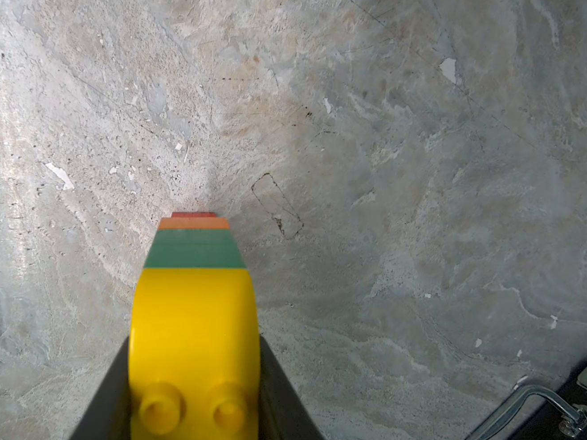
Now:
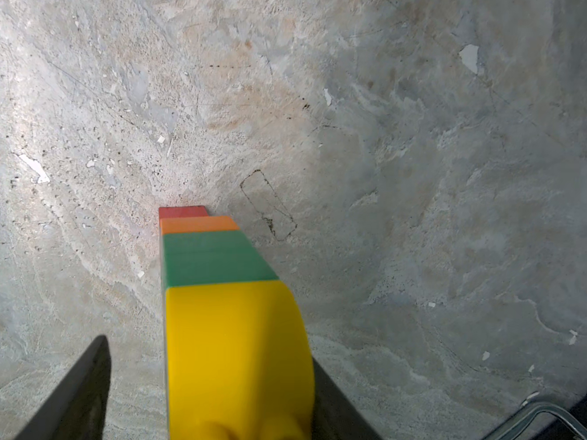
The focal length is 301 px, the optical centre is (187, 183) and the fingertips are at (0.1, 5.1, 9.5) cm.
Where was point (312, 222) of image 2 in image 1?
[318, 221]
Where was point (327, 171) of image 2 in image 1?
[329, 173]
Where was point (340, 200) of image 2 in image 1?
[342, 199]
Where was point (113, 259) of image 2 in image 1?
[133, 261]
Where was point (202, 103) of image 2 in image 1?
[216, 112]
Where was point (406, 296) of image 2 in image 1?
[405, 288]
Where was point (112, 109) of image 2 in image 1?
[133, 119]
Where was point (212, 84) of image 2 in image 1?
[224, 95]
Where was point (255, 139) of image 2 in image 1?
[264, 144]
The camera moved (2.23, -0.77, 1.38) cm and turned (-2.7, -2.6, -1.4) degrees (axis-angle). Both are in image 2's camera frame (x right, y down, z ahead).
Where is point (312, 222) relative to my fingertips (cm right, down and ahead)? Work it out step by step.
Match in image 1: (318, 221)
Lens distortion: small
With the camera's turn undone = (318, 221) rotated by (2.7, 2.6, 1.4) degrees = (333, 211)
Shift in x = 333 - 312 = 21 px
Pixels from centre = 333 - 187 = 146 px
Depth = (focal length * move right - pixels from centre * move ahead) / shift = (301 * 2.23 - 146 * 1.38) / 21 = (671.23 - 201.48) / 21 = 469.75 / 21 = 22.4 cm
Right of the camera ≈ 9.3 cm
Down from the camera ≈ 2.7 cm
Offset = (right, down, depth) - fingertips = (9.3, 2.7, 22.4) - (0.1, 5.1, 9.5) = (9.2, -2.4, 12.9) cm
Would closing now pinch that exact spot? no
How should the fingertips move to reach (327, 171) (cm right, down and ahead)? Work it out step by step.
Match in image 1: (329, 173)
Lens distortion: small
With the camera's turn undone = (329, 173) rotated by (2.7, 2.6, 1.4) degrees = (347, 162)
Shift in x = 347 - 327 = 20 px
Pixels from centre = 347 - 187 = 160 px
Depth = (focal length * move right - pixels from centre * move ahead) / shift = (301 * 2.23 - 160 * 1.38) / 20 = (671.23 - 220.8) / 20 = 450.43 / 20 = 22.5 cm
Right of the camera = (x - centre x) * depth / focal length = (327 - 187) * 22.5 / 301 = 10.5 cm
Down from the camera = (y - centre y) * depth / focal length = (171 - 183) * 22.5 / 301 = -0.9 cm
Offset = (right, down, depth) - fingertips = (10.5, -0.9, 22.5) - (0.1, 5.1, 9.5) = (10.4, -6.0, 13.0) cm
Would closing now pinch that exact spot? no
